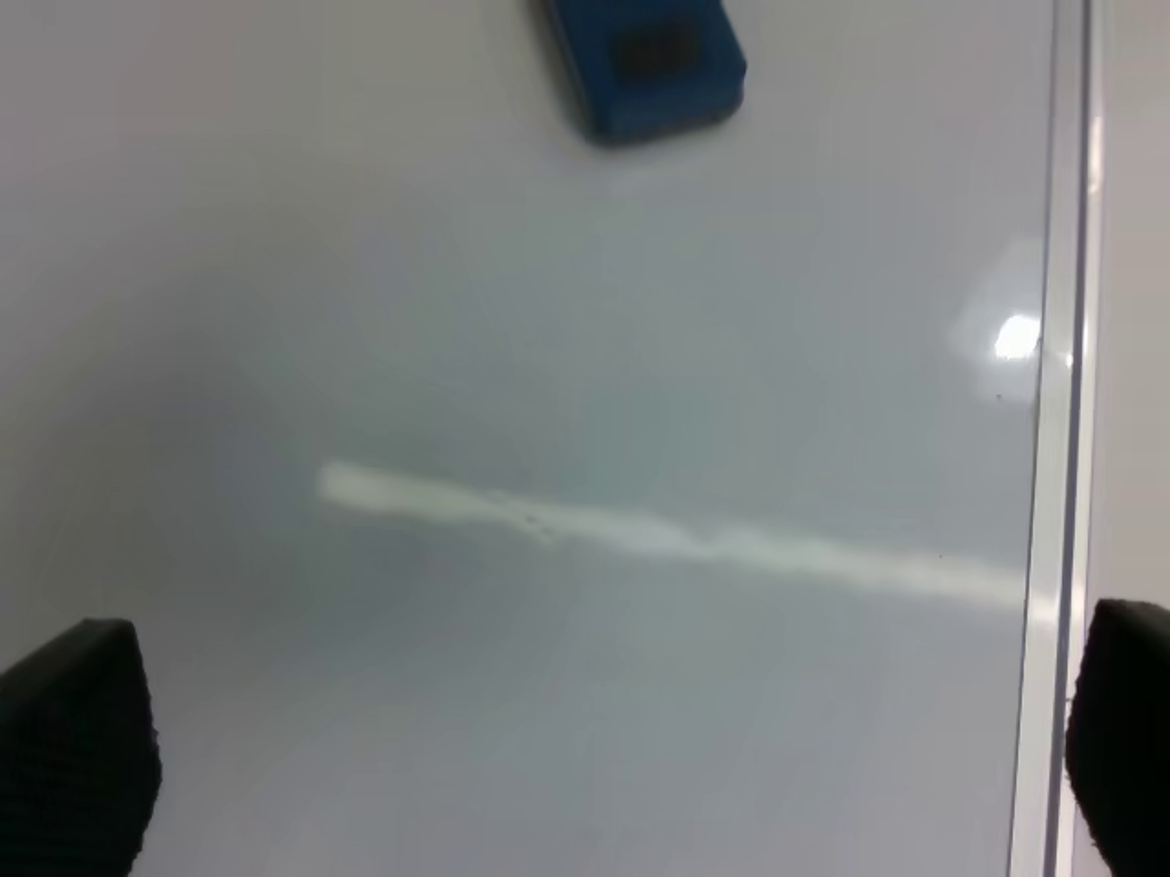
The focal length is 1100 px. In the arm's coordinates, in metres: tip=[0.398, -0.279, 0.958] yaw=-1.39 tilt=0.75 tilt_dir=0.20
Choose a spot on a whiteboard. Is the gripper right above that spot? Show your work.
Whiteboard: at (549, 366)
Spot straight below the gripper: (608, 805)
Gap right in the image ~ -0.017 m
Gap up in the image ~ 0.132 m
Image right, in the arm's axes = (cos(yaw), sin(yaw)) = (cos(-1.39), sin(-1.39)) = (0.180, -0.984)
Image up, in the arm's axes = (-sin(yaw), cos(yaw)) = (0.984, 0.180)
Move = gap right * image right + gap up * image up = -0.017 * (0.180, -0.984) + 0.132 * (0.984, 0.180) = (0.127, 0.040) m
Goal = tip + move = (0.398, -0.279) + (0.127, 0.040) = (0.525, -0.239) m
Length of the move = sqrt(0.127**2 + 0.040**2) = 0.133 m
Lined up (within 0.02 m)? 0.133 >= 0.02, so no
